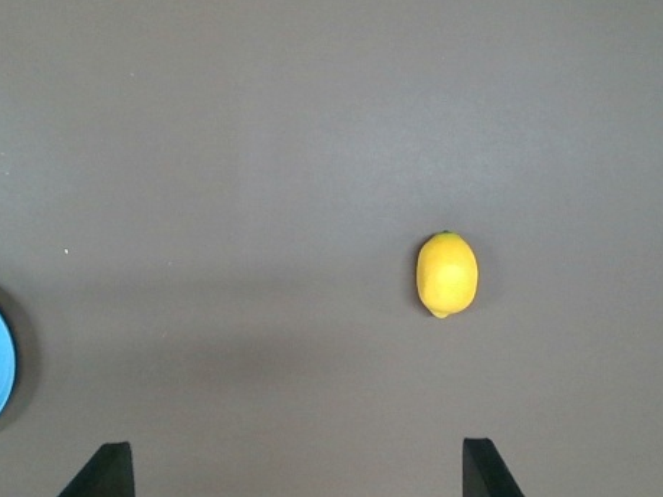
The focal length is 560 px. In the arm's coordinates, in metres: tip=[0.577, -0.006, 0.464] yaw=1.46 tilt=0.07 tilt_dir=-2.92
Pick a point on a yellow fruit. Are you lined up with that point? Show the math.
Yellow fruit: at (448, 270)
Spot straight below the gripper: (330, 278)
Error right in the image ≈ 0.122 m
Error up in the image ≈ 0.013 m
Image right, in the arm's axes = (cos(yaw), sin(yaw)) = (cos(1.46), sin(1.46)) = (0.111, 0.994)
Image up, in the arm's axes = (-sin(yaw), cos(yaw)) = (-0.994, 0.111)
Move = error right × image right + error up × image up = 0.122 × (0.111, 0.994) + 0.013 × (-0.994, 0.111) = (0.001, 0.123) m
New position = tip + move = (0.577, -0.006) + (0.001, 0.123) = (0.578, 0.117) m
Distance to move = √(0.001² + 0.123²) = 0.123 m
Lined up (within 0.02 m)? 0.123 ≥ 0.02, so no
